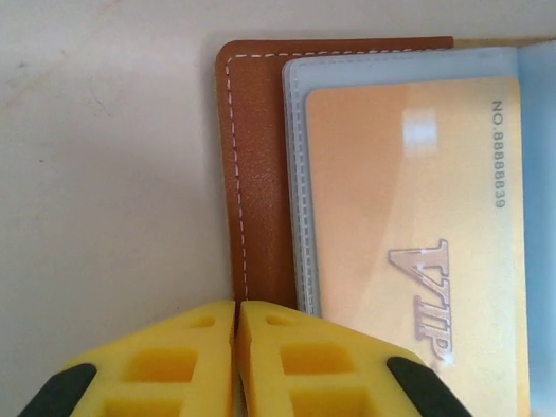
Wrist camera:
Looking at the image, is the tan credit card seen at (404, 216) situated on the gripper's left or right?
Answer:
right
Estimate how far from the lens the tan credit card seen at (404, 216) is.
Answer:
8.6 centimetres
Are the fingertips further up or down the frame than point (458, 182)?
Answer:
down
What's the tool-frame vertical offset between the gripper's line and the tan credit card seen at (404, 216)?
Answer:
up 2.5 centimetres
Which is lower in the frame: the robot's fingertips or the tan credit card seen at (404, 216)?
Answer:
the robot's fingertips
